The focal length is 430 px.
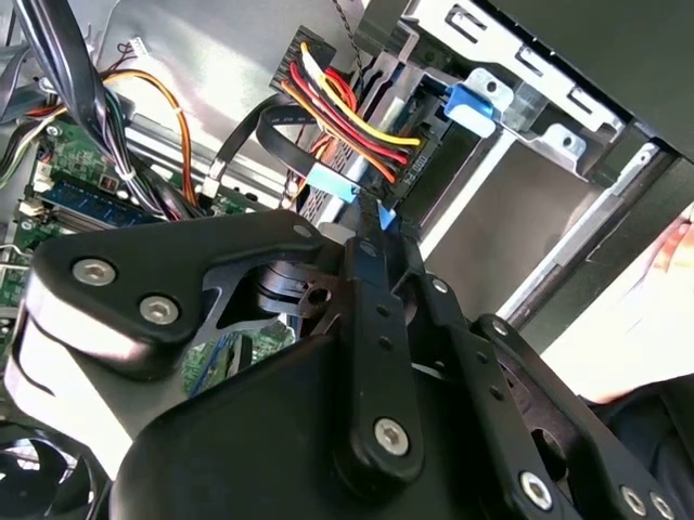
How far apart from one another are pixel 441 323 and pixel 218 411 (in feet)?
0.198

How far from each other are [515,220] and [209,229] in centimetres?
17.2

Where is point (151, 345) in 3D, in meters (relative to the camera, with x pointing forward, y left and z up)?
(0.067, 0.030, -0.014)

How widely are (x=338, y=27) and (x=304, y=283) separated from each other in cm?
21.3

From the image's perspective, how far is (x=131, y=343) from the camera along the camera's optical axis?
0.066m

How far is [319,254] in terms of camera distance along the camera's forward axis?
0.377 feet

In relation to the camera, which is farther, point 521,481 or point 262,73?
point 262,73

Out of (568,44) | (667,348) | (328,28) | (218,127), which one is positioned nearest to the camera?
(568,44)

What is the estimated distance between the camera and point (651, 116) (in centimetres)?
13.2

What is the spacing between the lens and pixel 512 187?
0.763 ft

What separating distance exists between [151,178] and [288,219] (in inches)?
5.79

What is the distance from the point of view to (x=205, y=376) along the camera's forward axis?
0.349 meters

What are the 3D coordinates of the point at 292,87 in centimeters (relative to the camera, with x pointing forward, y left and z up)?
(15.4, 1.9, 6.1)

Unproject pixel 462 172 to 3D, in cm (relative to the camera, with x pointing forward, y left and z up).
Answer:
(15.7, -4.3, 3.1)

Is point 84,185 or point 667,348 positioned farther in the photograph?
point 667,348

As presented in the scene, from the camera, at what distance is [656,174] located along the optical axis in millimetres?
144

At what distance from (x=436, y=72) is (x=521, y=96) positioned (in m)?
0.030

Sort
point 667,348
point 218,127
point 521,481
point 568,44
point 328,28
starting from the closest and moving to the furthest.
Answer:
point 521,481, point 568,44, point 328,28, point 218,127, point 667,348

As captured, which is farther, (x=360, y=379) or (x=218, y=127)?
(x=218, y=127)

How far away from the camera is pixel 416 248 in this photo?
138 millimetres

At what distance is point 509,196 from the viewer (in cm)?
23.3

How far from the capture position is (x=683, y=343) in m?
0.398

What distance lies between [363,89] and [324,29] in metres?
0.084
